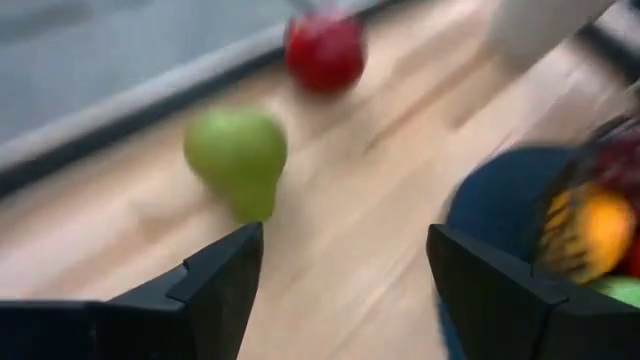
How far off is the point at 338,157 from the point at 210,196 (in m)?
0.13

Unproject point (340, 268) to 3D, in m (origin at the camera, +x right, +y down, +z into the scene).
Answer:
(0.016, 0.075, 0.285)

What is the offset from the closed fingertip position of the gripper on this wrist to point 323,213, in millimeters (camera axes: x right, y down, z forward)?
(-9, 10, 195)

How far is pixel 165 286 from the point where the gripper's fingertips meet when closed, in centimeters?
6.2

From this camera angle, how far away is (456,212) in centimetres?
33.2

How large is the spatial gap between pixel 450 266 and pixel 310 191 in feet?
0.75

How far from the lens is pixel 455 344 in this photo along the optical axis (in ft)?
0.90

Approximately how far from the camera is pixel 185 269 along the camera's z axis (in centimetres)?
7.0

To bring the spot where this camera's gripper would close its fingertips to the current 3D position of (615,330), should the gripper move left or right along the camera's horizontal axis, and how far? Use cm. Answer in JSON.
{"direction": "right", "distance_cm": 3.3}

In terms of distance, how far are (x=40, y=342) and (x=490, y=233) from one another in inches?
14.05

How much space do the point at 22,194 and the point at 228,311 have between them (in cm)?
27.1

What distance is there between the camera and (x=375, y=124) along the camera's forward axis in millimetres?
365

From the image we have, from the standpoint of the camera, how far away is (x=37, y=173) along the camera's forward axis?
0.25 m

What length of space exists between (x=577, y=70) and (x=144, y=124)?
60.5 centimetres

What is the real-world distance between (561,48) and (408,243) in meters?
0.46

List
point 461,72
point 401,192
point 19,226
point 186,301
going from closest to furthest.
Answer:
point 186,301, point 19,226, point 401,192, point 461,72

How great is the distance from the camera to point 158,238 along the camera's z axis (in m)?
0.27

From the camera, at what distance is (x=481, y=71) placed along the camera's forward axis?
17.54 inches

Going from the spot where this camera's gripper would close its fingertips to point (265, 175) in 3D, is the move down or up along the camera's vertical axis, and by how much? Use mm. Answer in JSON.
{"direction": "up", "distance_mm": 25}

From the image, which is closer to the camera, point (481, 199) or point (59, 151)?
point (59, 151)

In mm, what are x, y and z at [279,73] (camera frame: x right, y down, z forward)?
(-49, -125, 370)

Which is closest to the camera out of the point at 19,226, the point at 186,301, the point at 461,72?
the point at 186,301

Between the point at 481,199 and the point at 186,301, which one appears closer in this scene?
the point at 186,301

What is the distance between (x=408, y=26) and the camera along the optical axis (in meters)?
0.46

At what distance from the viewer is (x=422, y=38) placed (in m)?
0.45

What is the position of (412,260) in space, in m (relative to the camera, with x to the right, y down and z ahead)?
(0.084, 0.072, 0.301)

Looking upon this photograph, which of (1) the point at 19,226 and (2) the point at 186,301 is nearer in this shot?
(2) the point at 186,301
